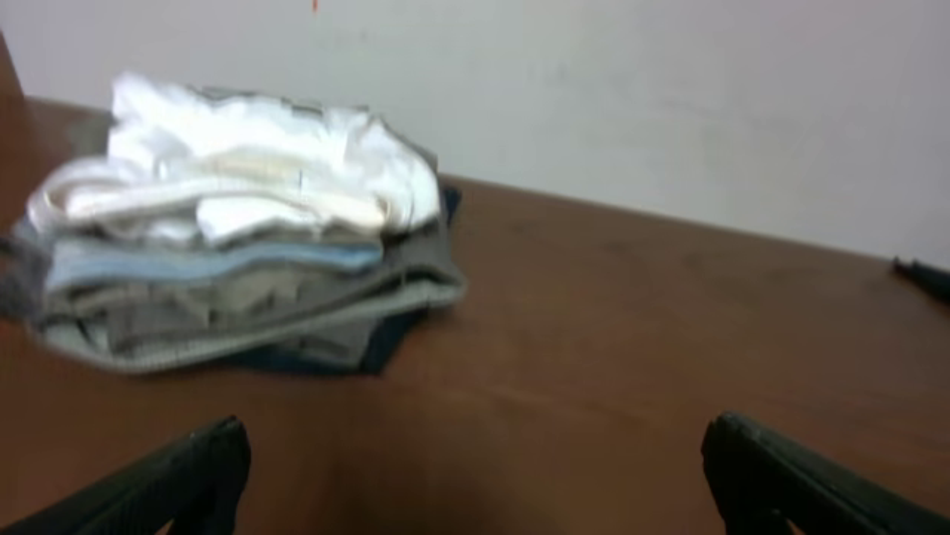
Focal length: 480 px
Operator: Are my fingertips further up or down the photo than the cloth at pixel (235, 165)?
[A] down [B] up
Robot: [A] down
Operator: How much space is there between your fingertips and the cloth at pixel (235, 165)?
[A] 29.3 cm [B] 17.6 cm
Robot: [A] 29.3 cm
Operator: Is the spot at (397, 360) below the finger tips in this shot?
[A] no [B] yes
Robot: [A] no
